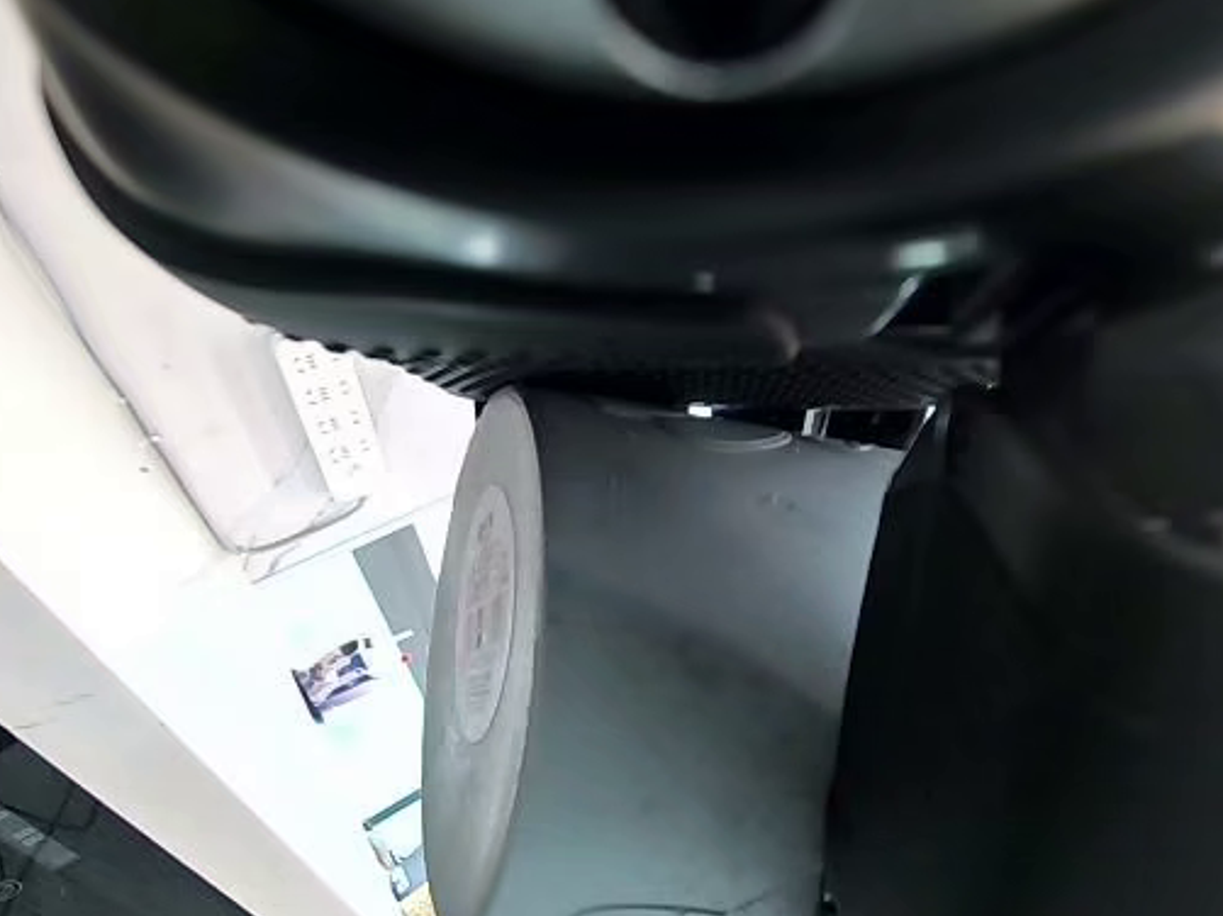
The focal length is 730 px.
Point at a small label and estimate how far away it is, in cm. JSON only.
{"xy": [483, 651], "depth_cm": 7.9}
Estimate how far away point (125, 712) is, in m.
0.296
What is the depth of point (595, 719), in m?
0.065
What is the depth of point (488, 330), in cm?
6.0
